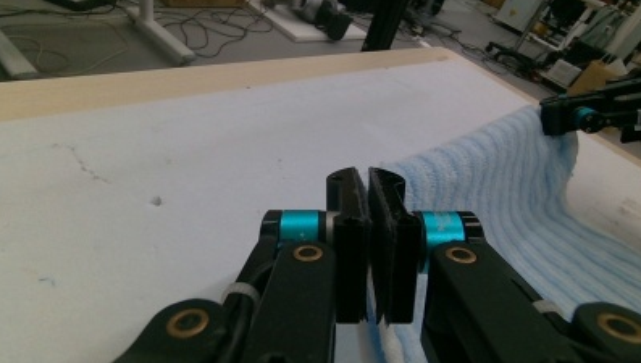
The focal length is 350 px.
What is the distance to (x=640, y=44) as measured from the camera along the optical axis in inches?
123.66

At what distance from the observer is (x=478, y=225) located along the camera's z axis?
79 mm

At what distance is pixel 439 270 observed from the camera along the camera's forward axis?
0.067m

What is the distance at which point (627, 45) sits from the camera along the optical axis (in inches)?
112.01

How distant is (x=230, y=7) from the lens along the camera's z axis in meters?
2.215

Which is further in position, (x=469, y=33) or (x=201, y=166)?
(x=469, y=33)

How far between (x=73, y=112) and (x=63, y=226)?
0.095 meters

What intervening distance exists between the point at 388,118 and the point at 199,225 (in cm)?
21.4

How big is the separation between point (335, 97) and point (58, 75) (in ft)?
4.470

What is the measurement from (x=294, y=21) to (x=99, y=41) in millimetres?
1169

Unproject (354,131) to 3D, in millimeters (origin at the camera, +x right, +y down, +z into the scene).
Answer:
(29, -43, 301)

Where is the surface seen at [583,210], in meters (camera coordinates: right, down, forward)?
(0.240, 0.026, 0.312)

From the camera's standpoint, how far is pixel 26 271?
146 millimetres

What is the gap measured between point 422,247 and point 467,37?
12.040 ft

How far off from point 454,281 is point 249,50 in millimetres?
1977

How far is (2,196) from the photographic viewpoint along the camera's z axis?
0.168m

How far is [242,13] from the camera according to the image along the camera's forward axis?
2.233 meters

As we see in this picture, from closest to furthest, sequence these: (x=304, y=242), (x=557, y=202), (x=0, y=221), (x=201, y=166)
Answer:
1. (x=304, y=242)
2. (x=0, y=221)
3. (x=201, y=166)
4. (x=557, y=202)

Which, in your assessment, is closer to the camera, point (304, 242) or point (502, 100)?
point (304, 242)

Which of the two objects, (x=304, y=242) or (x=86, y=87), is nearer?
(x=304, y=242)

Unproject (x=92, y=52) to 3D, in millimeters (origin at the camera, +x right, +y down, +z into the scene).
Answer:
(-924, -525, 1434)

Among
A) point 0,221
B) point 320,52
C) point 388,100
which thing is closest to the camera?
point 0,221

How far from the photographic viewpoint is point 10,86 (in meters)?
0.229
